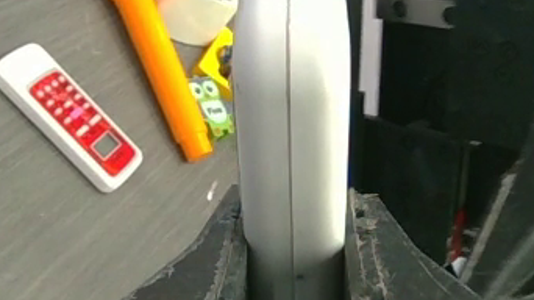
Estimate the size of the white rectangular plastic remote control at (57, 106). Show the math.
Real size ≈ 13.5 cm
Endpoints: (8, 55), (128, 178)
Size in the image = √((128 - 8)² + (178 - 55)²) = 172 px
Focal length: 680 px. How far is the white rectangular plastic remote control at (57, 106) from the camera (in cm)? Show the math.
Distance from the camera = focal length × real size / size in the image = 680 × 13.5 / 172 = 53.4 cm
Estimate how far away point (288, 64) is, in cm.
9.2
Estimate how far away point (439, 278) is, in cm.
9.2
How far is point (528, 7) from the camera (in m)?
0.200
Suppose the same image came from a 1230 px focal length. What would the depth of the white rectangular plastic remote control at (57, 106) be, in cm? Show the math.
Distance from the camera = focal length × real size / size in the image = 1230 × 13.5 / 172 = 96.5 cm
